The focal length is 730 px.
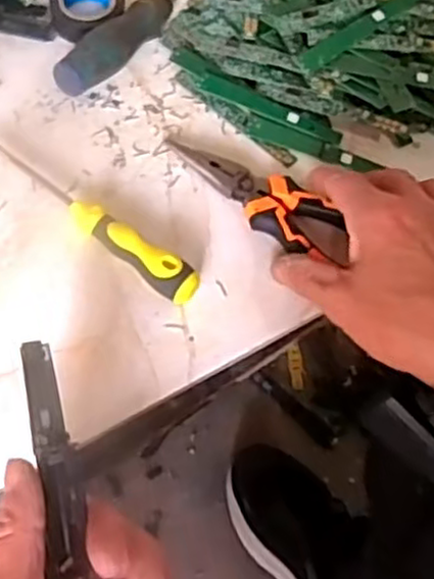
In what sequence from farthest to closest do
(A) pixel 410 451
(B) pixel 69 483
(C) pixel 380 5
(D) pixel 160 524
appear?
(D) pixel 160 524 > (C) pixel 380 5 > (A) pixel 410 451 > (B) pixel 69 483

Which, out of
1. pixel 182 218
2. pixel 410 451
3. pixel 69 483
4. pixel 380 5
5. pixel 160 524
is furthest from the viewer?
pixel 160 524

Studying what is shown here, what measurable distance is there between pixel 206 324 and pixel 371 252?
3.80 inches

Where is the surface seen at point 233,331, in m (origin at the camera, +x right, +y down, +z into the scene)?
(0.008, 0.022, 0.409)

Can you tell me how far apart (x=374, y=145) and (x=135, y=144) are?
0.513 feet

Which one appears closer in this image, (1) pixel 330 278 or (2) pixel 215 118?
(1) pixel 330 278

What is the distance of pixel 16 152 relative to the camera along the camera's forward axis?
432mm

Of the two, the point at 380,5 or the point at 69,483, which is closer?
the point at 69,483

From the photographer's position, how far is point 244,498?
2.555 feet

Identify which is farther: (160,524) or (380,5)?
(160,524)

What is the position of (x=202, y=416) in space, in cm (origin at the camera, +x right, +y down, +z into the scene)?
(-1.8, 13.8, 83.4)

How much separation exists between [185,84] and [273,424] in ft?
1.56

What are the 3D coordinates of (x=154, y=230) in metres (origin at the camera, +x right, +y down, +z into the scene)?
(-0.037, -0.035, 0.427)

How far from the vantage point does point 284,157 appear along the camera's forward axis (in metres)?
0.47

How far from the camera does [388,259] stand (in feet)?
1.19

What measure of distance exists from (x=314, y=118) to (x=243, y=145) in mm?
52

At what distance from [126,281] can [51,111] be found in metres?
0.13

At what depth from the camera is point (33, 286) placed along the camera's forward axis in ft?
1.32

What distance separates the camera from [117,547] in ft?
1.00

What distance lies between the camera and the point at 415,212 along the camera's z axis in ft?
1.21

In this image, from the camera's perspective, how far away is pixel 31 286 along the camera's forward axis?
40.2 cm

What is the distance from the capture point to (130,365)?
1.281 feet

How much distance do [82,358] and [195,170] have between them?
0.14 metres
